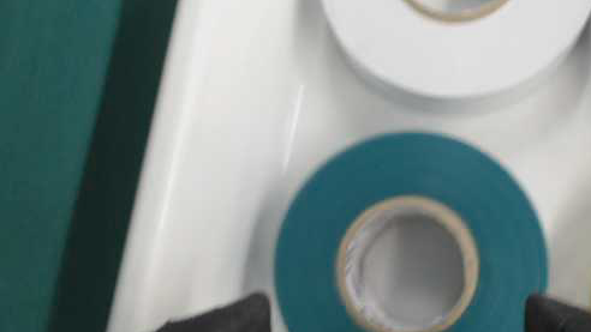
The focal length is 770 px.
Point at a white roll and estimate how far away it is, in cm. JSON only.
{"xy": [487, 52], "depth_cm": 21.4}
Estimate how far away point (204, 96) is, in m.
0.212
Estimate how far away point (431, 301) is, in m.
0.221
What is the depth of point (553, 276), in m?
0.220
